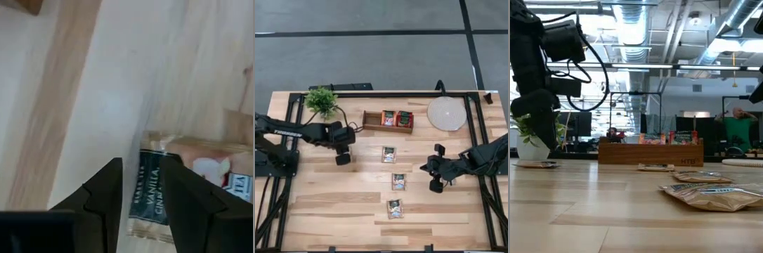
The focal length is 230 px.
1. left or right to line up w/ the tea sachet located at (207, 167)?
right
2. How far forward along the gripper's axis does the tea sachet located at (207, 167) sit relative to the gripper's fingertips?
0.7 inches
